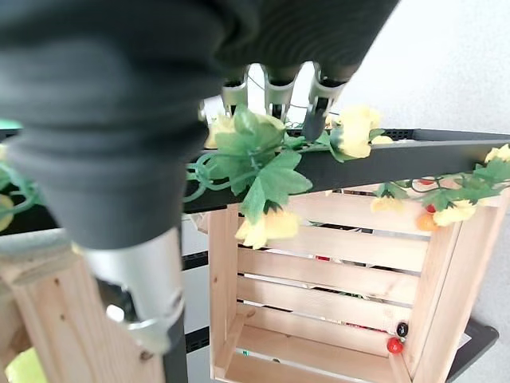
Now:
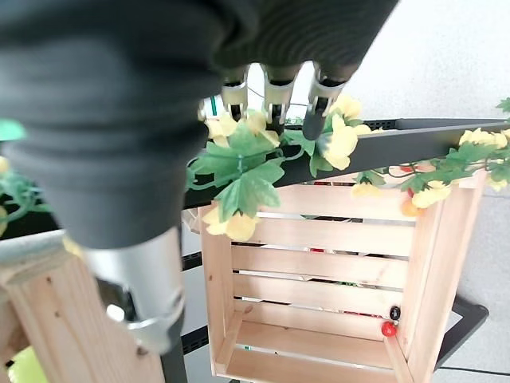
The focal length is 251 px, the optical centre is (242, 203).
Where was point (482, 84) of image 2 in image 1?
[506, 98]
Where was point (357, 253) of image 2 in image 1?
[364, 264]
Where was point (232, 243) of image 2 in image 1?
[238, 245]
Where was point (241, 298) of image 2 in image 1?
[244, 302]
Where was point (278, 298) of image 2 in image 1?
[281, 304]
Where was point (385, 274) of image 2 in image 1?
[394, 288]
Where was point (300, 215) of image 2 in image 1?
[307, 221]
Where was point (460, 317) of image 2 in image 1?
[469, 338]
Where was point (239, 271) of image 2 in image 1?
[244, 274]
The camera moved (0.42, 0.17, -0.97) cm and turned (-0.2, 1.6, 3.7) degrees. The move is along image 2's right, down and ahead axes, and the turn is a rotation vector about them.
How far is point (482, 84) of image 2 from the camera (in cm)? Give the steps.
In image 1: (506, 98)
Lens distortion: small
Without the rotation = (506, 98) rotated by (0.2, -1.6, -3.7) degrees = (485, 84)
Parallax in x = 485 - 482 = 3 px, too small to triangulate
Estimated depth: about 70.8 cm
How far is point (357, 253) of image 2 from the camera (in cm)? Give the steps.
In image 1: (364, 264)
Lens distortion: small
Without the rotation = (364, 264) rotated by (0.2, -1.6, -3.7) degrees = (359, 255)
Parallax in x = 359 - 357 = 2 px, too small to triangulate
Estimated depth: about 55.6 cm
